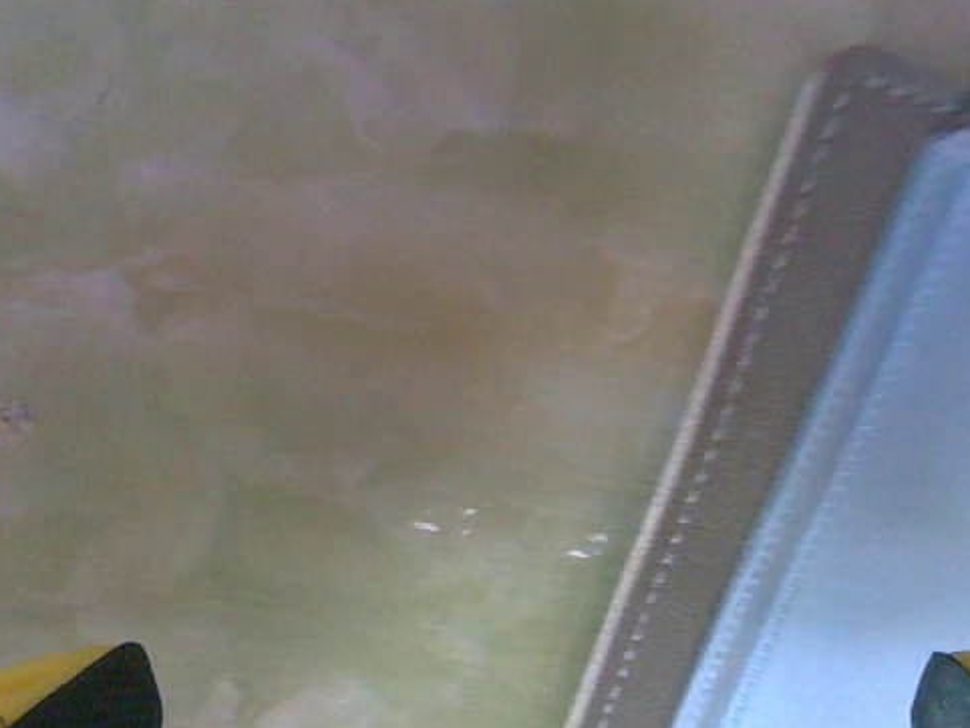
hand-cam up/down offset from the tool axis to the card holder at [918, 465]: up 2.0cm
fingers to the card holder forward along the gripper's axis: 0.9cm
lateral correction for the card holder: right 4.5cm
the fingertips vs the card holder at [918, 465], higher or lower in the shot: lower
